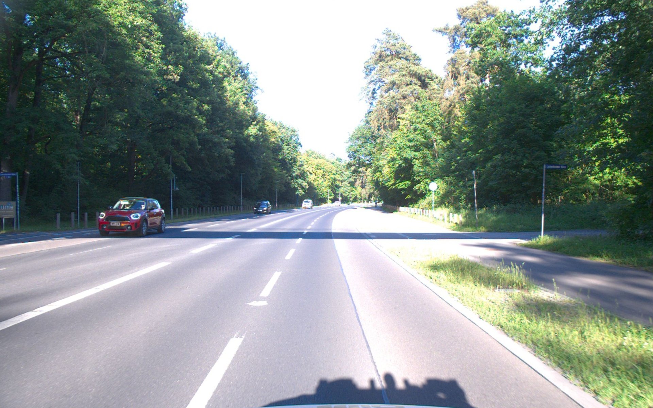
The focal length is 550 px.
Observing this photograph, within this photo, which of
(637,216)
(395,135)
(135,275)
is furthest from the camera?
(395,135)

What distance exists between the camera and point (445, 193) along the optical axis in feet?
158

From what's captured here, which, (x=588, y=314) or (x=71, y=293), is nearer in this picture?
(x=588, y=314)

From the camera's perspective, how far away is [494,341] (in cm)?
630

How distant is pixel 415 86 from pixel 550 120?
3616cm

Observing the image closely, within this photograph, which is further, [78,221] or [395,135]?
[395,135]

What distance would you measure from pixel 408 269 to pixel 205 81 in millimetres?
39742

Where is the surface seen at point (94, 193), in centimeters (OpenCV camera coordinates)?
(-1791, -51, 4133)

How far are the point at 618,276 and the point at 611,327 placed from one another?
224 inches

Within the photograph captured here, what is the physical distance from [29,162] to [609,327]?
32508mm

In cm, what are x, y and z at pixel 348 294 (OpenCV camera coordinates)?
(27, 151, 923)

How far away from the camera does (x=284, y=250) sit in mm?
17317

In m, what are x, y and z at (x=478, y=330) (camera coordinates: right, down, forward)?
(1.82, 1.54, 6.80)

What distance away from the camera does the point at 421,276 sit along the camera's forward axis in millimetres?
11916

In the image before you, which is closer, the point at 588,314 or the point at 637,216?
the point at 588,314

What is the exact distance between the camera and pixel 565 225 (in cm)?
3084

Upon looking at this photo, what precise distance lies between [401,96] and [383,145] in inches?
321

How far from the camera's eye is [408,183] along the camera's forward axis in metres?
63.3

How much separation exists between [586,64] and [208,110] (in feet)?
113

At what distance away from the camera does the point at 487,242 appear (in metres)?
21.6

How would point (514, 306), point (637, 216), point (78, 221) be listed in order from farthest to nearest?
1. point (78, 221)
2. point (637, 216)
3. point (514, 306)

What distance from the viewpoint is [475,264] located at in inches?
542

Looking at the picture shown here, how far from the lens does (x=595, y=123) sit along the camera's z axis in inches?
783
